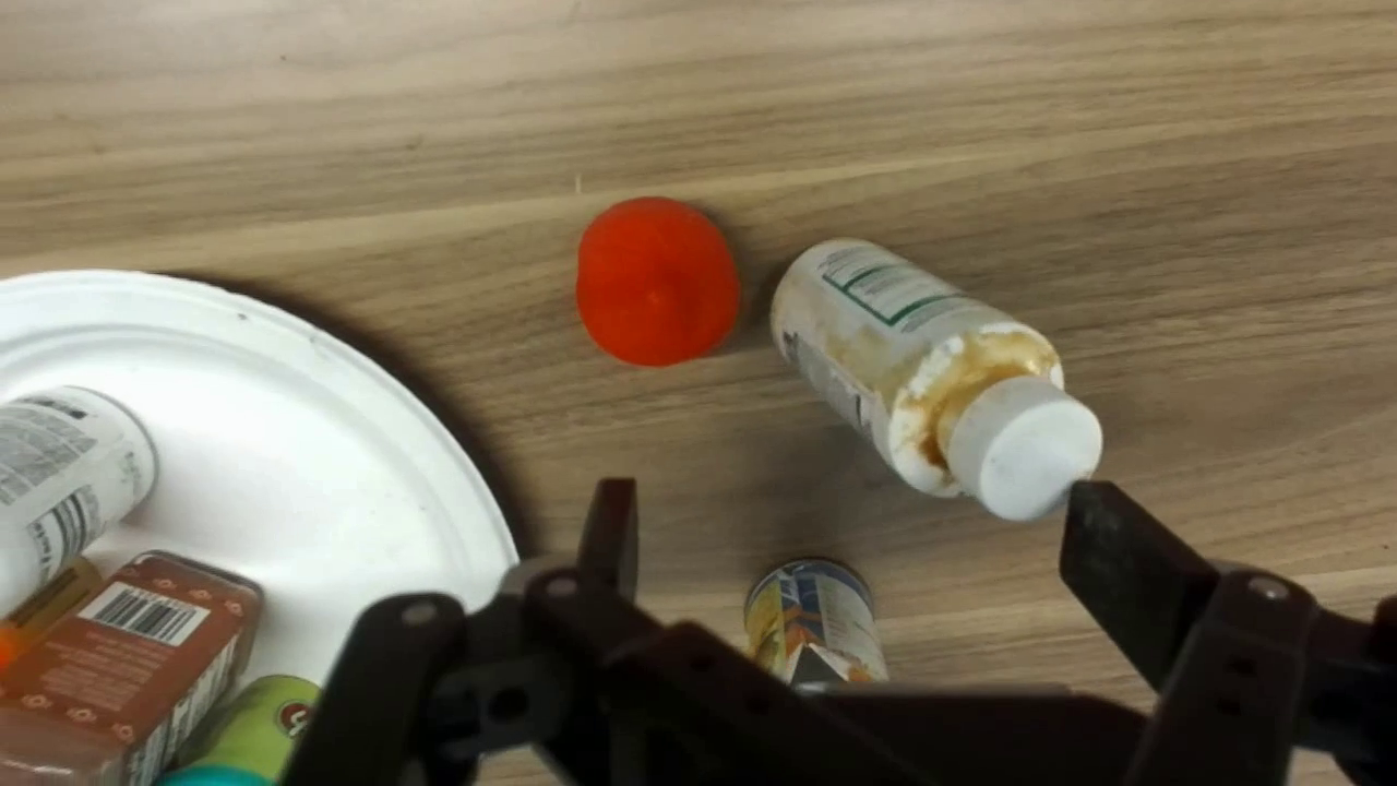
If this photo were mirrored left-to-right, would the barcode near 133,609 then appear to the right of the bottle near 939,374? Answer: yes
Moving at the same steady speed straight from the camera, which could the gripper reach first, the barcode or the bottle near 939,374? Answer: the bottle
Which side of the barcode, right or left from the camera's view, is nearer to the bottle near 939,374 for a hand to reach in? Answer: right
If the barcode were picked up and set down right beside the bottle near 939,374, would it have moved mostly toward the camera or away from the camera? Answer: toward the camera
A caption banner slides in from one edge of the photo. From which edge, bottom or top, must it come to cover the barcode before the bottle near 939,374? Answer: bottom
